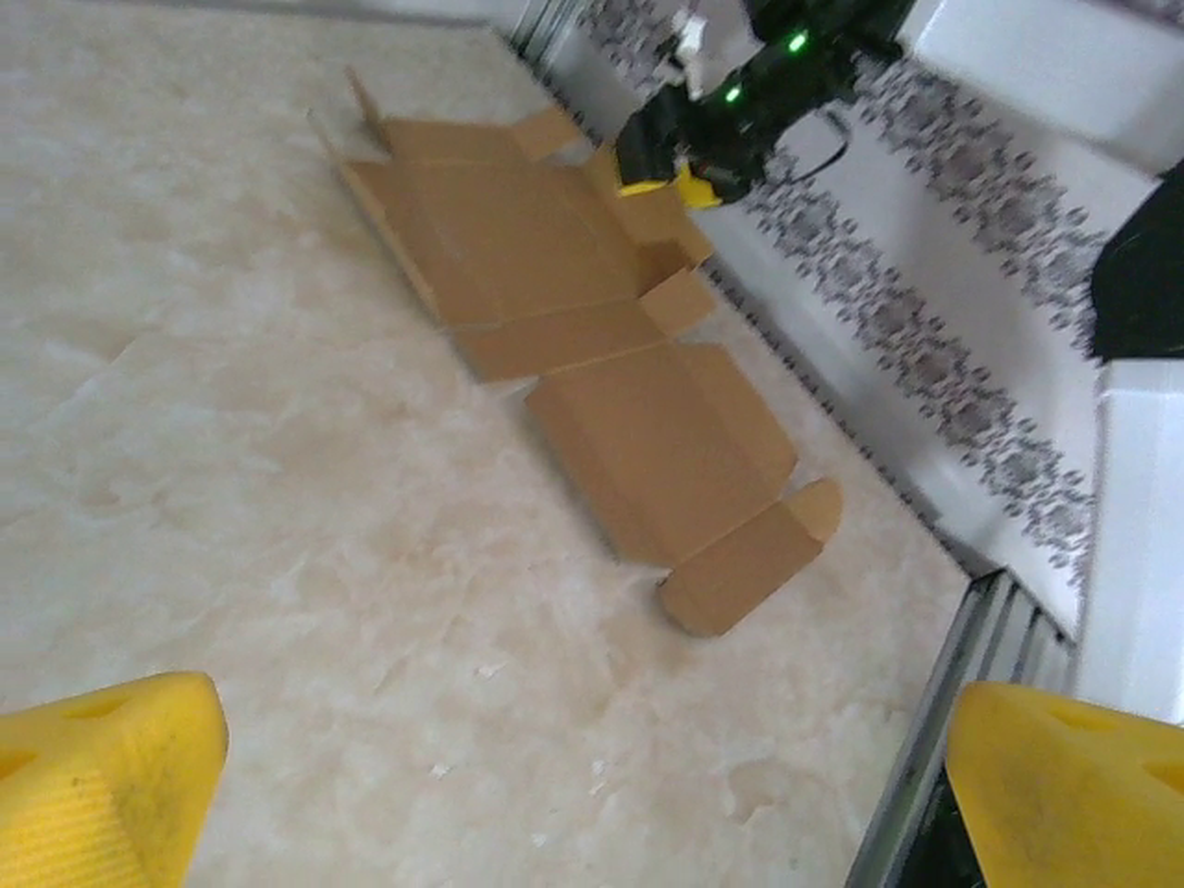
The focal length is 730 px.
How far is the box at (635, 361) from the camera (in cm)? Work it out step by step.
Actual size: about 44.0 cm
Opposite edges: (456, 125), (794, 572)
Size in the image = sqrt((794 - 456)^2 + (572 - 125)^2) = 560 px
Distance from the camera = focal length * actual size / size in the image = 730 * 44.0 / 560 = 57.4 cm
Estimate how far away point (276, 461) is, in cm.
35.6
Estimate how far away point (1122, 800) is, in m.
0.065
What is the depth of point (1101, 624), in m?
0.369
